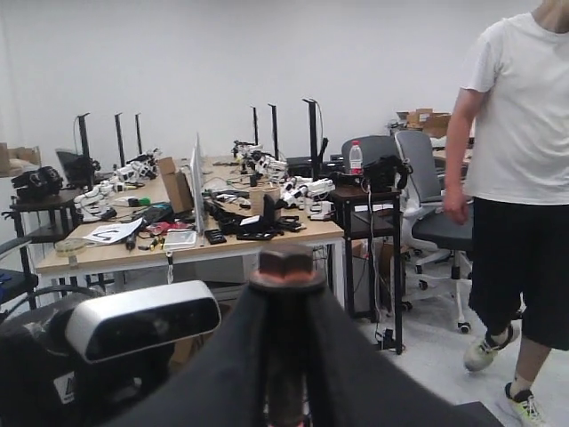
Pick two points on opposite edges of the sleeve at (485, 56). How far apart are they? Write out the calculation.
Real size ≈ 10.5 cm
Endpoints: (468, 55), (501, 58)
Apparent size = √((501 - 468)² + (58 - 55)²) = 33 px
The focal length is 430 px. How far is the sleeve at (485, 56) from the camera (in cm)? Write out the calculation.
Distance = focal length · real size / apparent size = 430 · 10.5 / 33 = 136.8 cm
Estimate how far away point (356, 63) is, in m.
4.143
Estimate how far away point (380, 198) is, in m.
2.002
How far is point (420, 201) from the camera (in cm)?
234.6
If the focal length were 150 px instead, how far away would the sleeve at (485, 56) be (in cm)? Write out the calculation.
Distance = focal length · real size / apparent size = 150 · 10.5 / 33 = 47.7 cm
